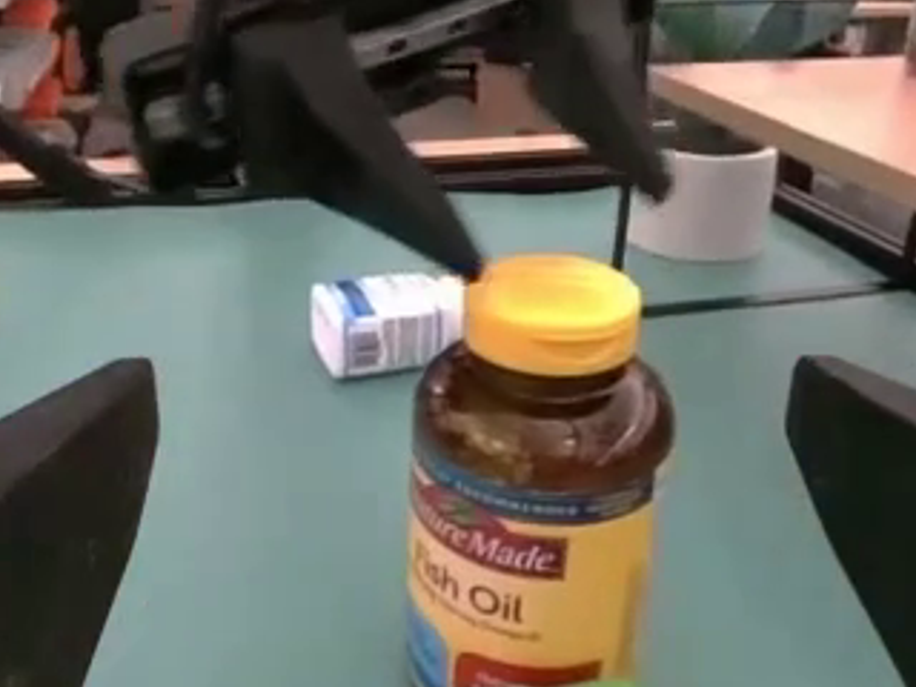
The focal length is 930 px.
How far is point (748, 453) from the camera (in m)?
0.410
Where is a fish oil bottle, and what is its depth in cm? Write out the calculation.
Location: (528, 473)
Opposite edges: (410, 474), (653, 482)
Size in the image = √((653 - 410)² + (482 - 474)²) = 243 px
True size ≈ 6.4 cm
Depth = focal length × true size / size in the image = 930 × 6.4 / 243 = 24.5 cm
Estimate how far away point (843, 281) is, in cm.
58.1
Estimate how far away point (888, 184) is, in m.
0.320
